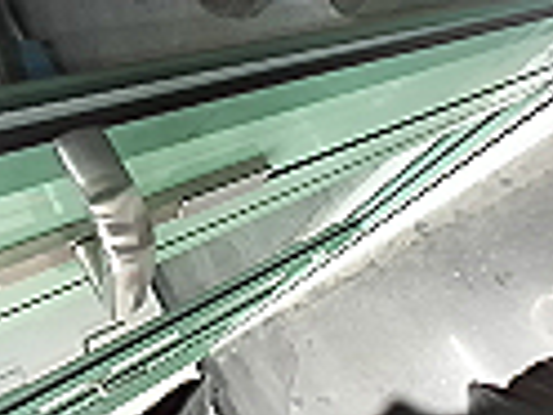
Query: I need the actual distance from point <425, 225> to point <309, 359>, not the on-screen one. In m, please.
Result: approx. 1.358 m
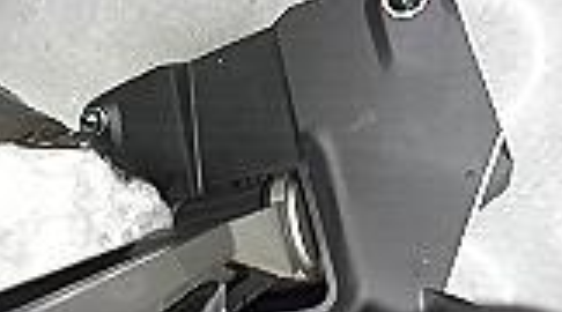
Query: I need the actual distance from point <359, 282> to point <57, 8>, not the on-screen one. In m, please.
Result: approx. 1.138 m
